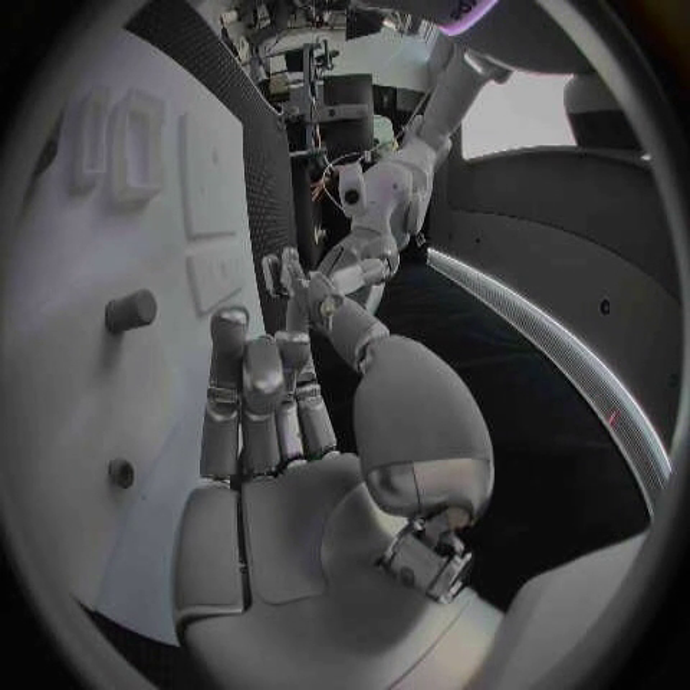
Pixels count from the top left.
the surface at column 194, row 381 camera range:
0.16 metres.
the surface at column 452, row 160 distance from viewpoint:
1.62 metres.
depth at the surface at column 493, row 245:
1.39 metres.
the surface at column 275, row 180 depth:
0.43 metres.
